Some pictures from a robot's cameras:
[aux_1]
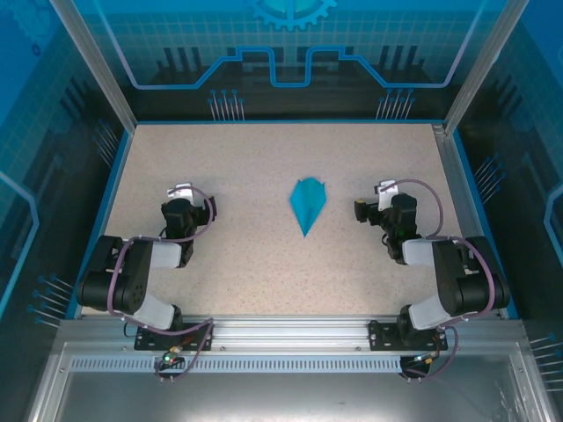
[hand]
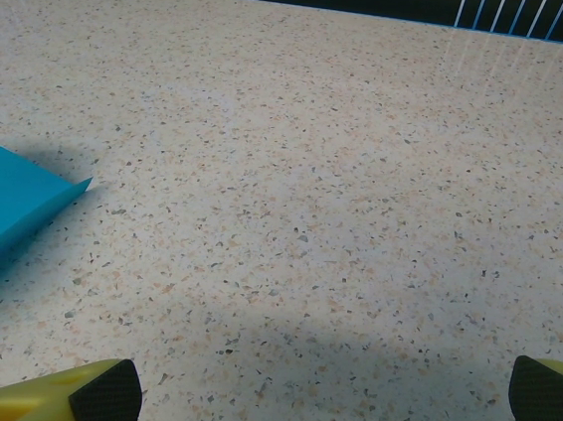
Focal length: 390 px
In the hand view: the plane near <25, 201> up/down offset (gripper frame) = Up: 0.004 m
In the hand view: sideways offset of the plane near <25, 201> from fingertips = Left: 0.144 m
